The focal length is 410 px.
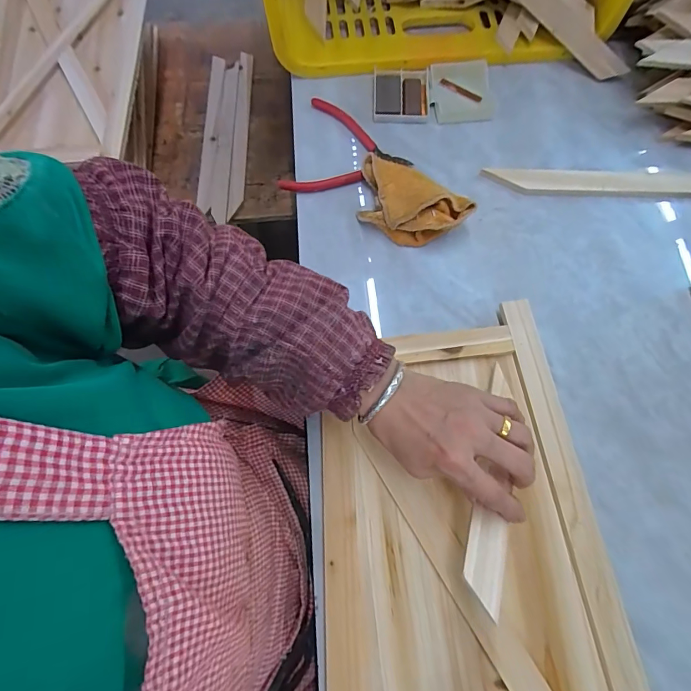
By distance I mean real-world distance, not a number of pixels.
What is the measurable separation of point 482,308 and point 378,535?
241mm

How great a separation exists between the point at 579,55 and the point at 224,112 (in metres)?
0.622

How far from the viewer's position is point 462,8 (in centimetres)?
52.1

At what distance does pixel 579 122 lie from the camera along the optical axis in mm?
491

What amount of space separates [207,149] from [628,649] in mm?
923

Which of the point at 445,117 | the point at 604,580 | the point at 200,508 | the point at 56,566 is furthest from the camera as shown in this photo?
the point at 445,117

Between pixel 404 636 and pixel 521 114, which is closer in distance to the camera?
pixel 404 636

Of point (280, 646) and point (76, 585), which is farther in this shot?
point (280, 646)

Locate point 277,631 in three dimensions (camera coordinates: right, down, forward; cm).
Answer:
(-5.4, 23.2, 33.5)

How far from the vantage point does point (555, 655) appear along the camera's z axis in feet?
1.027

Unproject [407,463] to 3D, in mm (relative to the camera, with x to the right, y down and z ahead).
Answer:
(46, 85, 292)

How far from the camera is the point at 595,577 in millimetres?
319

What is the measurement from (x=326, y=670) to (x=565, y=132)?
2.031 feet

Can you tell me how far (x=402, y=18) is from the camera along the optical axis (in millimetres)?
523

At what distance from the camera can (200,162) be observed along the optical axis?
0.803m

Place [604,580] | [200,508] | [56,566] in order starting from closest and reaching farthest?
[56,566], [200,508], [604,580]

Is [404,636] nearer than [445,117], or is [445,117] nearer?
[404,636]

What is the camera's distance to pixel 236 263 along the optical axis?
284 mm

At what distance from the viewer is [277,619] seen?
1.103 ft

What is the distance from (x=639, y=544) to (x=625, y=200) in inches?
14.38

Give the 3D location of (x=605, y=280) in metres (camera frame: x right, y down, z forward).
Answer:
(0.281, -0.070, 0.423)

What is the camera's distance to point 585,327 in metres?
0.404

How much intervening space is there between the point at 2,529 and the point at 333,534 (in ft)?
0.791
